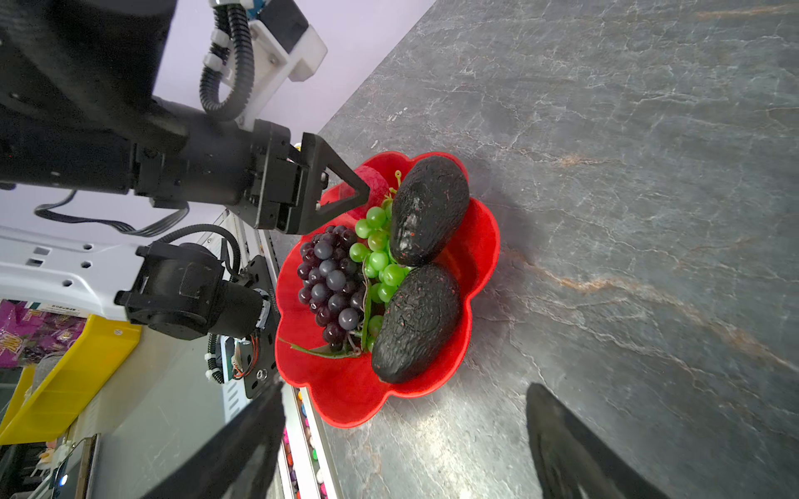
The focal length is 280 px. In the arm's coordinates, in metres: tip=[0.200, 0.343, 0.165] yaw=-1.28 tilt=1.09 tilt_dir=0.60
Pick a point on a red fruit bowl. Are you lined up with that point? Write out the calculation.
Red fruit bowl: at (348, 390)
Spot straight below the gripper: (505, 407)
Error right in the picture: about -0.125 m
Error up in the picture: about 0.014 m
Picture right, in the arm's axes = (cos(yaw), sin(yaw)) = (cos(-1.28), sin(-1.28)) = (0.287, -0.958)
Picture up, in the arm's axes = (-sin(yaw), cos(yaw)) = (0.958, 0.287)
Move = error right * picture right + error up * picture up = -0.125 * (0.287, -0.958) + 0.014 * (0.958, 0.287) = (-0.022, 0.124) m
Goal = tip + move = (0.200, 0.343) + (-0.022, 0.124) = (0.178, 0.467) m
Distance to move = sqrt((-0.022)^2 + 0.124^2) = 0.126 m
Lined up (within 0.02 m)? 0.126 >= 0.02, so no
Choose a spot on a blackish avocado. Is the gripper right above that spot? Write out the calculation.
Blackish avocado: at (423, 310)
Spot straight below the gripper: (505, 407)
Error right in the picture: about -0.031 m
Error up in the picture: about 0.056 m
Picture right, in the arm's axes = (cos(yaw), sin(yaw)) = (cos(-1.28), sin(-1.28)) = (0.287, -0.958)
Picture up, in the arm's axes = (-sin(yaw), cos(yaw)) = (0.958, 0.287)
Move = error right * picture right + error up * picture up = -0.031 * (0.287, -0.958) + 0.056 * (0.958, 0.287) = (0.045, 0.046) m
Goal = tip + move = (0.200, 0.343) + (0.045, 0.046) = (0.245, 0.389) m
Distance to move = sqrt(0.045^2 + 0.046^2) = 0.064 m
Lined up (within 0.02 m)? 0.064 >= 0.02, so no
